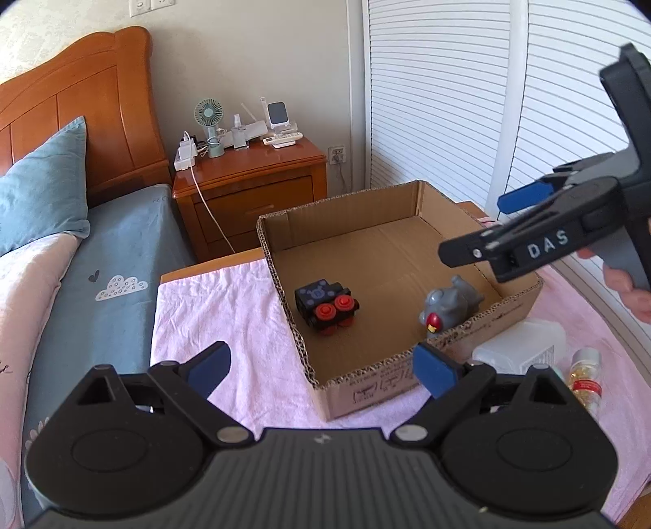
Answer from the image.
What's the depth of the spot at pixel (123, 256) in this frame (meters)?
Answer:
0.607
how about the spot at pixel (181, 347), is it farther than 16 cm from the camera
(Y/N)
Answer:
Y
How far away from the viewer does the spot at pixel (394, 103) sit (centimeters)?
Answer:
99.3
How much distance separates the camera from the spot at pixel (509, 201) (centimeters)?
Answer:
22.8
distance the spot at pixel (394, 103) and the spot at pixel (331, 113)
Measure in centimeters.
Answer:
31.1
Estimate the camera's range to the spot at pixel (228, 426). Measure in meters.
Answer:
0.062
